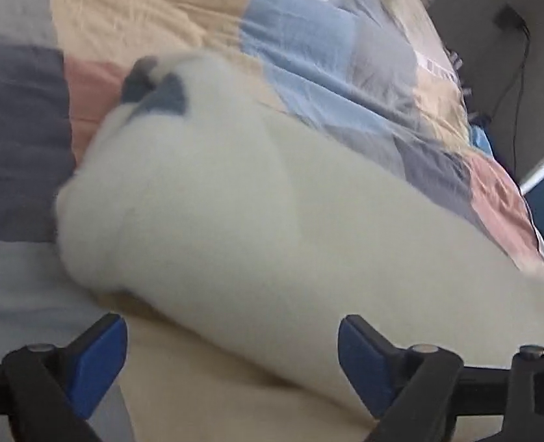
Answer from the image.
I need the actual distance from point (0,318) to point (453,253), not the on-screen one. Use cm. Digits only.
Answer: 25
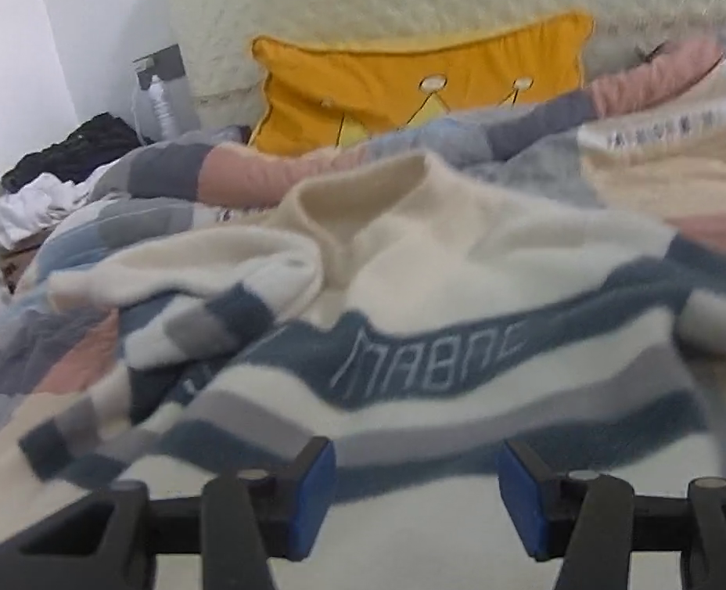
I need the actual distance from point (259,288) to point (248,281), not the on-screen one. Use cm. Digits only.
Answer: 1
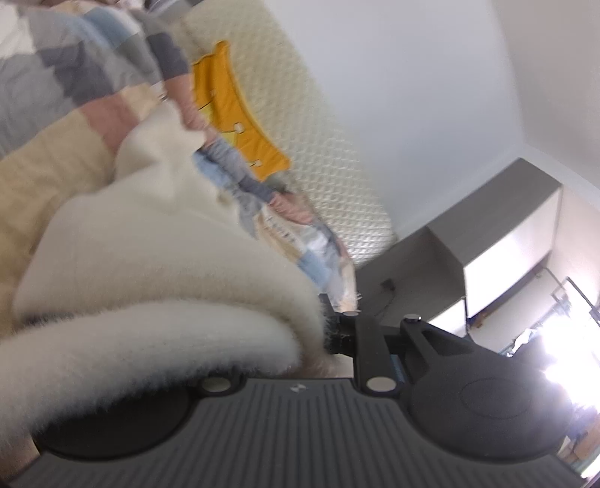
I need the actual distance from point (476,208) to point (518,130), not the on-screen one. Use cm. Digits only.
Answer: 85
